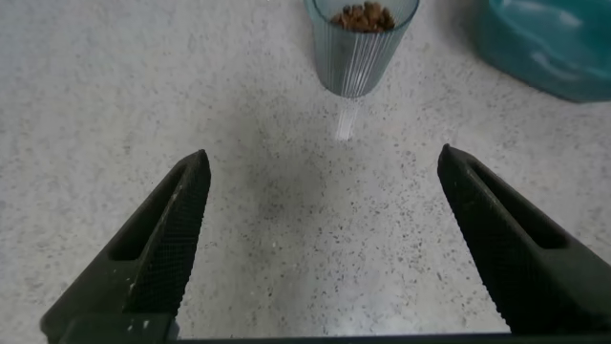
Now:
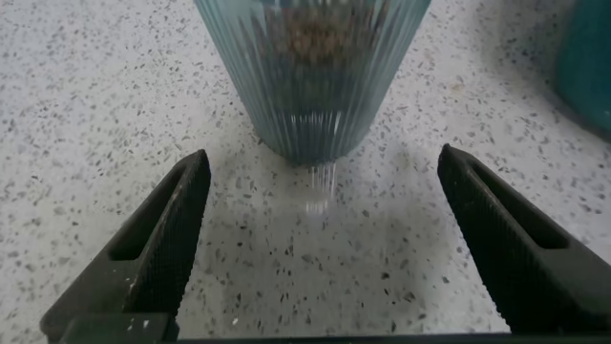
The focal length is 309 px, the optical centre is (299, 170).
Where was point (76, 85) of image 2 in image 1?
[211, 66]
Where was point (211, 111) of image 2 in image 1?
[294, 74]
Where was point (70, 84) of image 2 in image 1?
[207, 66]
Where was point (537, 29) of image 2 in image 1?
[468, 10]
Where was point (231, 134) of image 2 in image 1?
[308, 85]
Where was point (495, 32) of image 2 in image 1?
[445, 13]
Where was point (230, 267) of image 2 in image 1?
[322, 148]
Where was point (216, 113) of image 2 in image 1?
[296, 75]
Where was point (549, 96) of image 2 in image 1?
[473, 49]
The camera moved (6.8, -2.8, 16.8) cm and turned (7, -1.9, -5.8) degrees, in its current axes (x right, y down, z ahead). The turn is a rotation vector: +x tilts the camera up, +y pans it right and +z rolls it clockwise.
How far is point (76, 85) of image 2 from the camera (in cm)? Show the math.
Match in image 1: (211, 66)
Lens distortion: small
Without the rotation = (211, 66) rotated by (-7, 1.9, 5.8) degrees = (233, 100)
Shift in x = 233 − 76 = 157 px
Pixels from centre = 233 − 299 = -66 px
Depth = (focal length × move right − pixels from centre × move ahead) ÷ shift = (309 × 6.8 − (-66) × 16.8) ÷ 157 = (2101.2 − (-1108.8)) ÷ 157 = 3210 ÷ 157 = 20.4 cm
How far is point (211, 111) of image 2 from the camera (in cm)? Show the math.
Match in image 1: (294, 74)
Lens distortion: small
Without the rotation = (294, 74) rotated by (-7, 1.9, 5.8) degrees = (312, 114)
Shift in x = 312 − 211 = 101 px
Pixels from centre = 312 − 299 = 13 px
Depth = (focal length × move right − pixels from centre × move ahead) ÷ shift = (309 × 6.8 − 13 × 16.8) ÷ 101 = (2101.2 − 218.4) ÷ 101 = 1882.8 ÷ 101 = 18.6 cm
